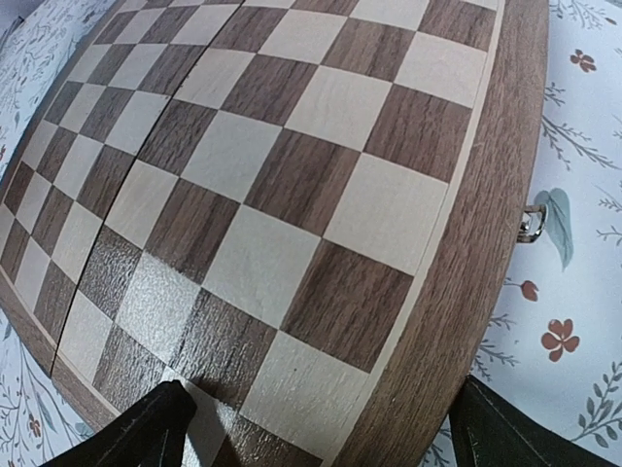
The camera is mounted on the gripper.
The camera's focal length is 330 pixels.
How far sideways must you move the gripper to be aligned with the brown-and-cream checked board at (219,211)?
Roughly 0.033 metres to the left for the brown-and-cream checked board at (219,211).
From the camera, how far is the brown-and-cream checked board at (219,211)?
Maybe 0.109 metres.
The brown-and-cream checked board at (219,211) - up or down from the gripper's centerline in the wrist image?
The answer is up.
